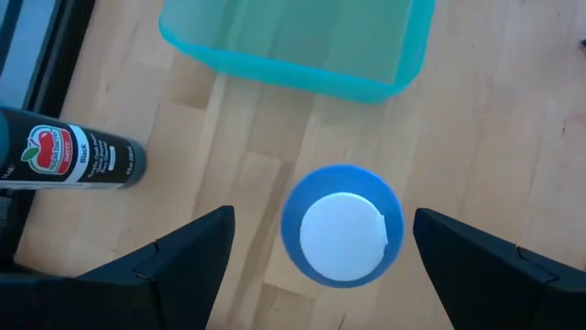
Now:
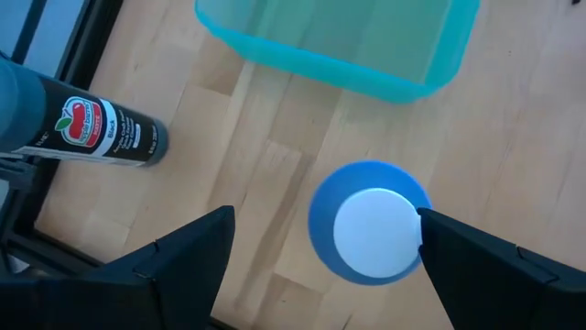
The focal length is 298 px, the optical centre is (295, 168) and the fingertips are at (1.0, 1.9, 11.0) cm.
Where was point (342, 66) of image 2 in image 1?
[310, 72]
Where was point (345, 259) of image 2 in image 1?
[314, 266]
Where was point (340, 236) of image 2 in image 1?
[308, 241]
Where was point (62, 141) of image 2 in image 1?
[31, 171]
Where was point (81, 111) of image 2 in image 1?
[48, 139]
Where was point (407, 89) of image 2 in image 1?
[378, 90]
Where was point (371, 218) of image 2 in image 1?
[335, 223]
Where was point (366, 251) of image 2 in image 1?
[333, 256]
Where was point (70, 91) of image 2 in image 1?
[36, 120]
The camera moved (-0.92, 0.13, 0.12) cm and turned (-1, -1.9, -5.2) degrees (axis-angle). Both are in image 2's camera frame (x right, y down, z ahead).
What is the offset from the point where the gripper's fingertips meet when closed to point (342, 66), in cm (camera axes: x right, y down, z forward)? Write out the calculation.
Same point in image 1: (310, 72)
Lens distortion: small, but the parallax is too slight for a reliable depth
Estimated depth ≈ 19.7 cm
Right of the camera = (x - centre x) * depth / focal length = (342 - 295) * 19.7 / 298 = 3.1 cm
Down from the camera = (y - centre y) * depth / focal length = (66 - 168) * 19.7 / 298 = -6.7 cm
From the fingertips = (right, down, depth) - fingertips = (3.1, -6.7, 19.7) - (1.0, 1.9, 11.0) = (2.1, -8.6, 8.7) cm
If I closed now, would that point be between the fingertips? no
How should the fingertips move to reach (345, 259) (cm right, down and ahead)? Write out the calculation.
Same point in image 1: (314, 266)
Lens distortion: small
With the camera's turn undone = (314, 266) rotated by (1, 1.9, 5.2) degrees = (315, 262)
Disparity in x = 315 - 345 = -30 px
Pixels from centre = 315 - 295 = 20 px
Depth = (focal length * move right - pixels from centre * move ahead) / disparity = (298 * (-0.92) - 20 * 0.12) / (-30) = (-274.16 - 2.4) / (-30) = -276.56 / (-30) = 9.2 cm
Right of the camera = (x - centre x) * depth / focal length = (345 - 295) * 9.2 / 298 = 1.5 cm
Down from the camera = (y - centre y) * depth / focal length = (259 - 168) * 9.2 / 298 = 2.8 cm
From the fingertips = (right, down, depth) - fingertips = (1.5, 2.8, 9.2) - (1.0, 1.9, 11.0) = (0.5, 0.9, -1.8) cm
If I closed now, would that point be between the fingertips? yes
